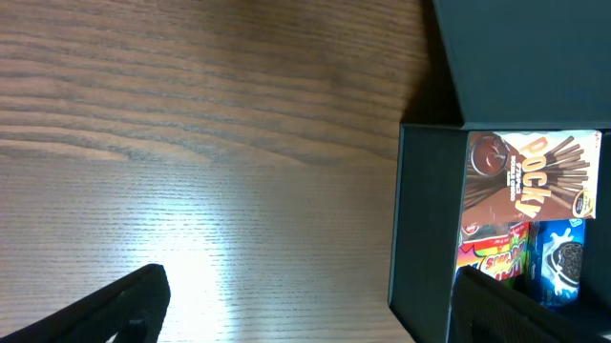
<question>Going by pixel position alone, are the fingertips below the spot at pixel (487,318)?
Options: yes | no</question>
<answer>no</answer>
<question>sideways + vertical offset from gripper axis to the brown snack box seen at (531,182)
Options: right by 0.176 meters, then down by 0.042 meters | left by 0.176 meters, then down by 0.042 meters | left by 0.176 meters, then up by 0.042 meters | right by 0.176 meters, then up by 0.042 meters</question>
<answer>right by 0.176 meters, then down by 0.042 meters</answer>
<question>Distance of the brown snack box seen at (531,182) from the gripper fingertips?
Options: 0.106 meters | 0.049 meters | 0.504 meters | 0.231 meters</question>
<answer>0.231 meters</answer>
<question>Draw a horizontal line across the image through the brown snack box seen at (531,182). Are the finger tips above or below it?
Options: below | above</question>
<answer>below</answer>
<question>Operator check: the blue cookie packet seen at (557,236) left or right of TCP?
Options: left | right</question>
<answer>right</answer>
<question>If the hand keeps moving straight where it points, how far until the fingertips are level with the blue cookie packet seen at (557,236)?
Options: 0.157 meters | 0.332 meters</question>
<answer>0.157 meters</answer>
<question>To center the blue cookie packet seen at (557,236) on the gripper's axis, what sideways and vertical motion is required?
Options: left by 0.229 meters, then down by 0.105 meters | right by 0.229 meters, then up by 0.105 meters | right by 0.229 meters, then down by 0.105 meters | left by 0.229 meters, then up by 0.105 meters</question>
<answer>right by 0.229 meters, then down by 0.105 meters</answer>
